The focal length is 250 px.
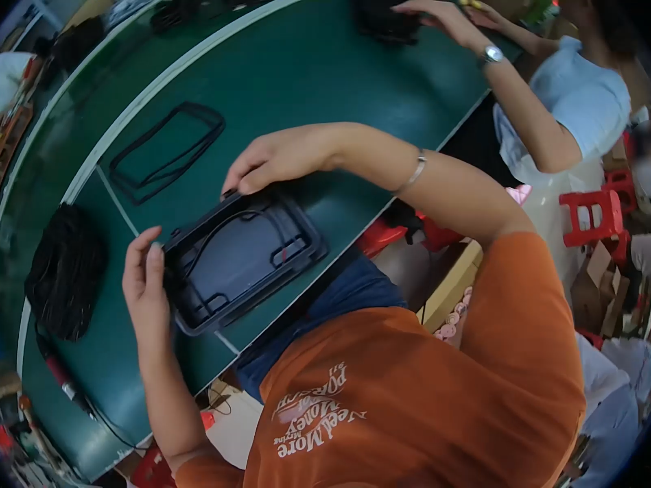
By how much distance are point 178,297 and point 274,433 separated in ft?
0.630

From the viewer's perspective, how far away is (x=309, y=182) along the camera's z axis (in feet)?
0.979

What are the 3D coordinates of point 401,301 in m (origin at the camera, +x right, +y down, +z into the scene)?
(0.163, 0.122, 0.504)

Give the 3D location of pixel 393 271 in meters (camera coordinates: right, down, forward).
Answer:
(0.295, 0.117, 1.051)

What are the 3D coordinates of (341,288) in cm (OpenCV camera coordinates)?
(3.1, 8.4, 47.1)

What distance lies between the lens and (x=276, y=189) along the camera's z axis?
26.4 cm

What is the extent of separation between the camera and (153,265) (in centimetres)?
21.6

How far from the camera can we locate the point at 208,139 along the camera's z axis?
29.3 cm

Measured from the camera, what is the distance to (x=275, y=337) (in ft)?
1.539

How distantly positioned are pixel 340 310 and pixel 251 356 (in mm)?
209

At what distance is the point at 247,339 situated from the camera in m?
0.293

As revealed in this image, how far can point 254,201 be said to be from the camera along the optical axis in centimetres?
27.3

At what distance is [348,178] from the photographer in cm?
30.8

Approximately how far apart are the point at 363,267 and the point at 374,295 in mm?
64

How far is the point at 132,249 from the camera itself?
8.44 inches
